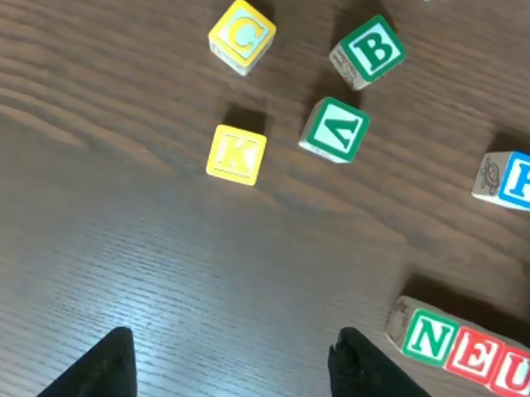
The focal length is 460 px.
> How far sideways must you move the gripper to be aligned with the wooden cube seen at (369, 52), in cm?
Right: 8.2 centimetres
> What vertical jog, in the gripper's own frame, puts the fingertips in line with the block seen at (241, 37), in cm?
Up: 3.7 centimetres
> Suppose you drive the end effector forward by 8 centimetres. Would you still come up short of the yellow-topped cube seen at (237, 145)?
Yes
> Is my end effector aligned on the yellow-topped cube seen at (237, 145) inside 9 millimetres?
No
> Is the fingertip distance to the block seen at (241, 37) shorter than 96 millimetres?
No
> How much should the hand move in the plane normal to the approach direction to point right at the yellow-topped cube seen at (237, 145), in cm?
Right: 0.5 centimetres and down: 2.1 centimetres
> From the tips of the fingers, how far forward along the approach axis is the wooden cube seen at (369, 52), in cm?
20.5 centimetres
